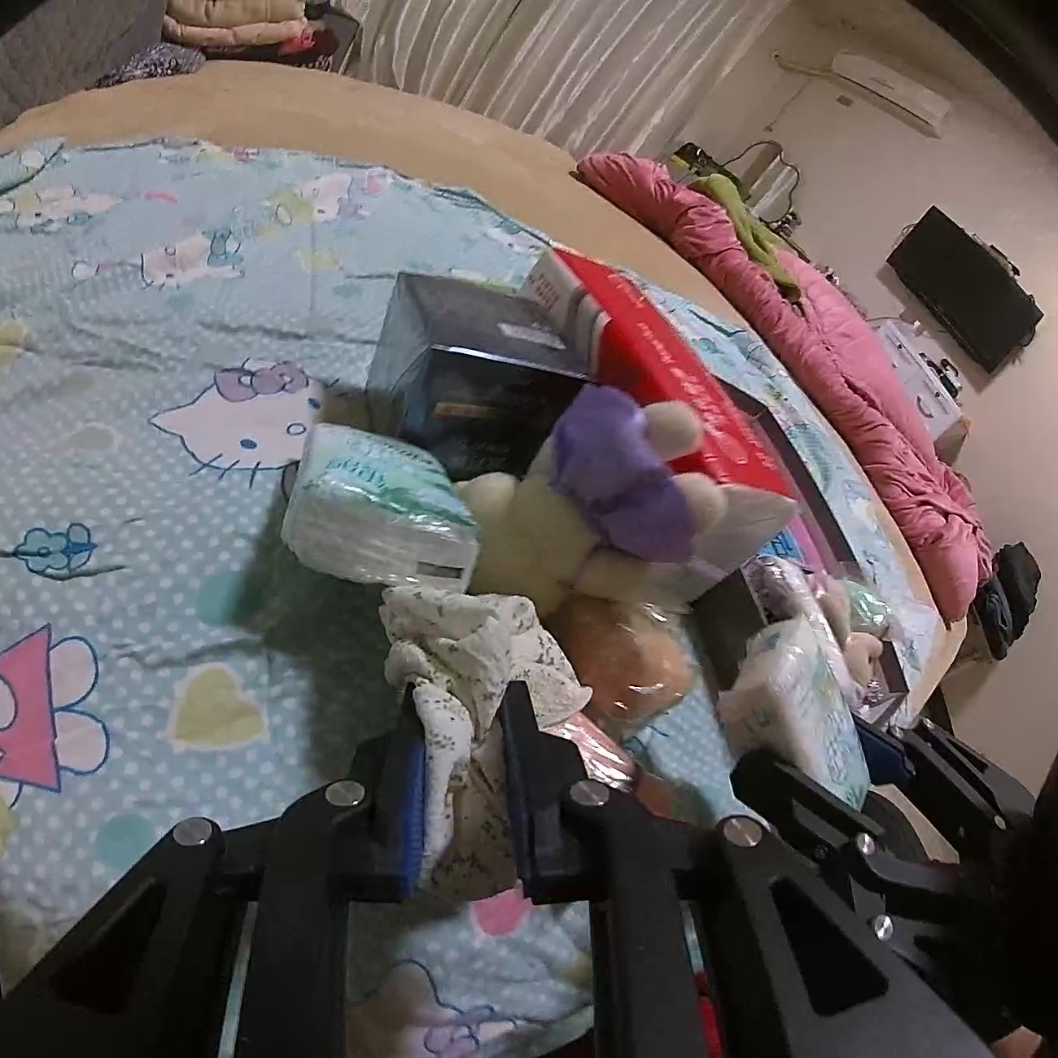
Prompt: Can you tell me which is farther away, the blue cartoon-cat sheet @ (83, 365) or the pink quilt @ (824, 343)?
Response: the pink quilt

Prompt: If I'm looking through this camera, how far away is the purple bow @ (607, 468)?
Response: approx. 14.3 centimeters

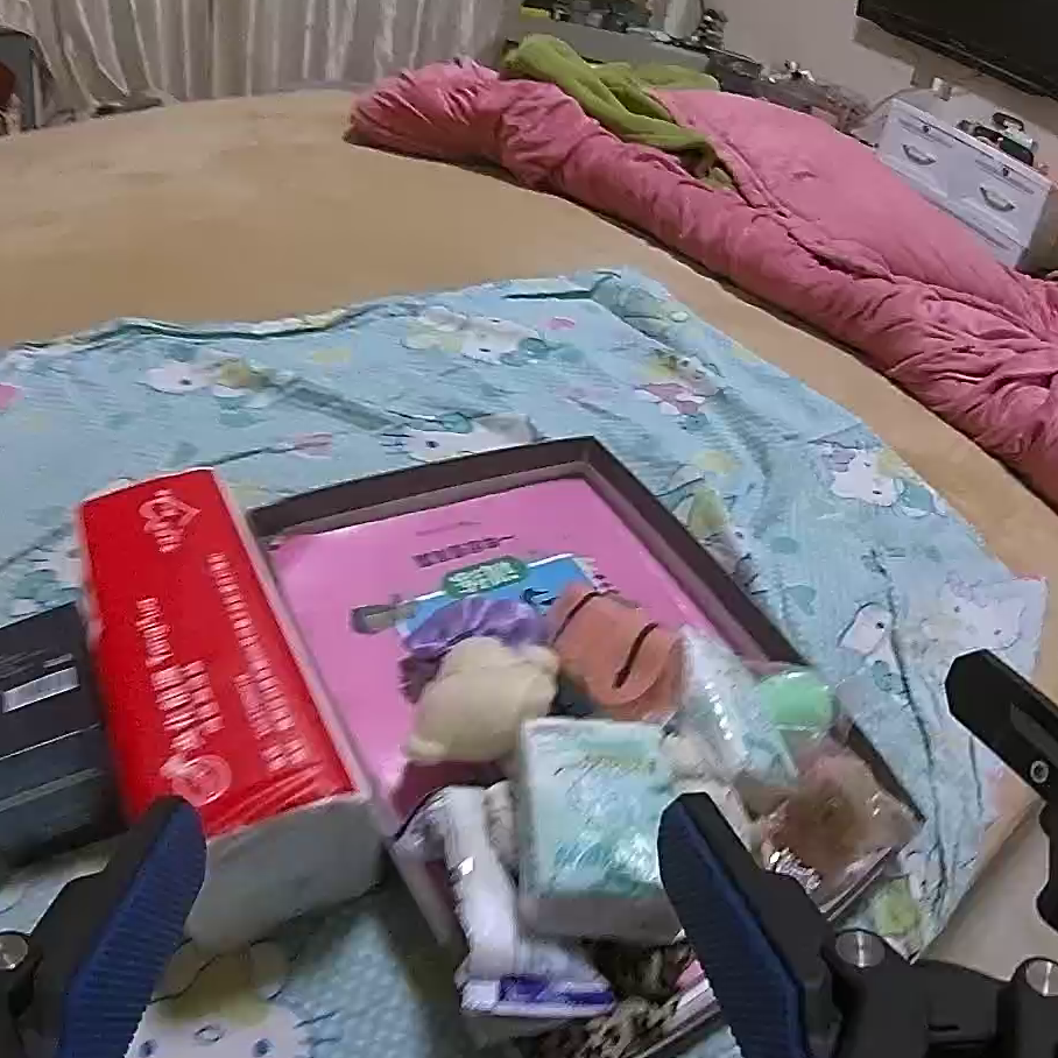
Prompt: Can you tell me which is farther away, the red tissue pack @ (220, 716) or the small plush toy @ (486, 690)?
Response: the small plush toy

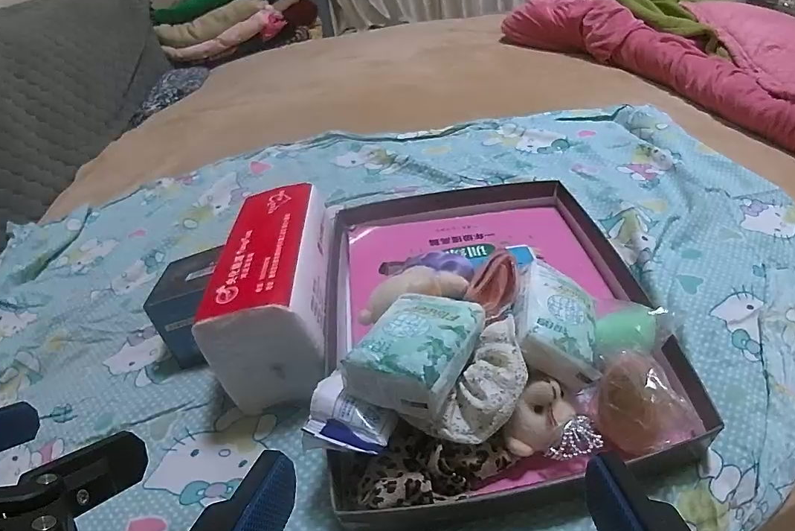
Prompt: Can you tell me which is farther away, the pink quilt @ (793, 88) or the leopard-print cloth @ (417, 471)?
Response: the pink quilt

